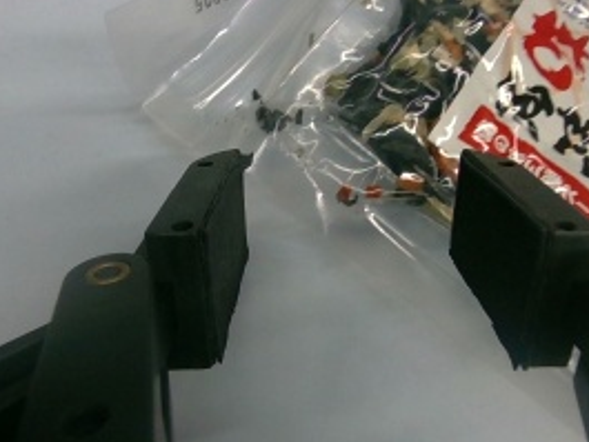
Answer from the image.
Prompt: What's the depth to the surface at (3, 240) in centimetres?
Response: 10.3 centimetres

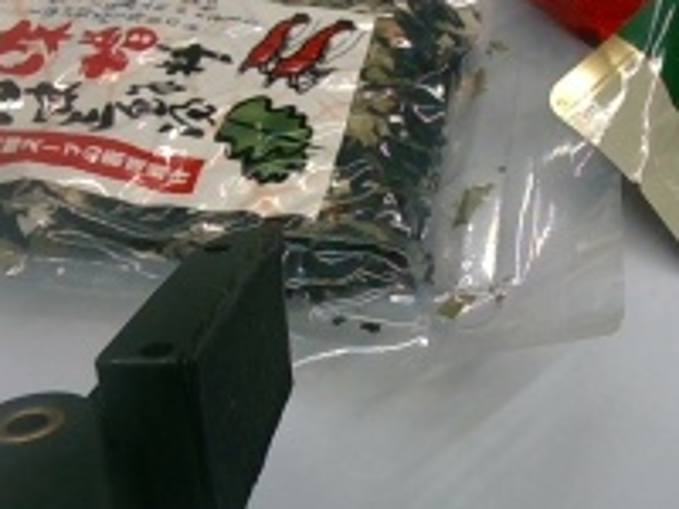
Prompt: What's the depth to the surface at (460, 89) in centimetres?
Response: 23.4 centimetres

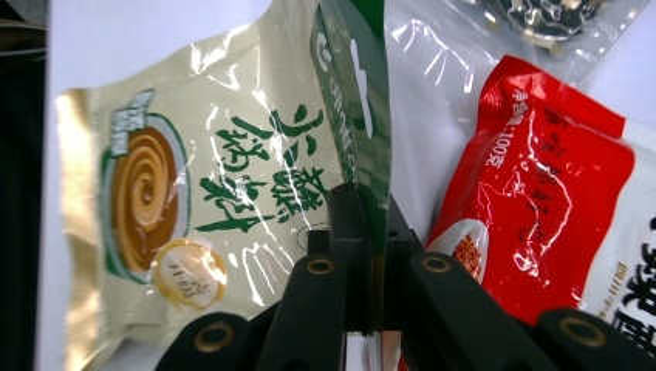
Prompt: What's the depth to the surface at (231, 300) in centimetres?
Response: 12.4 centimetres

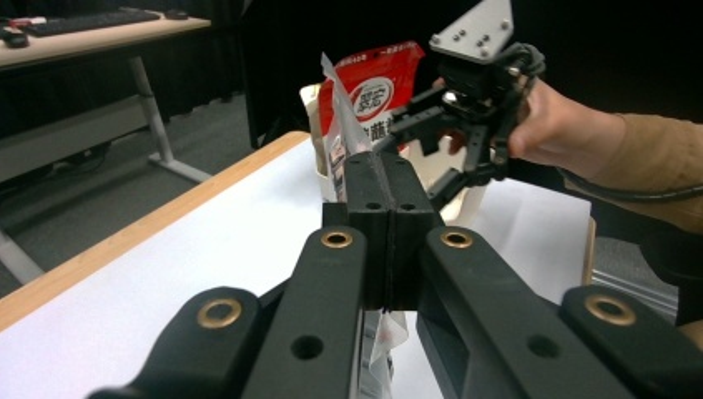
Prompt: What's the depth to the surface at (221, 221) in centimetres?
Response: 51.3 centimetres

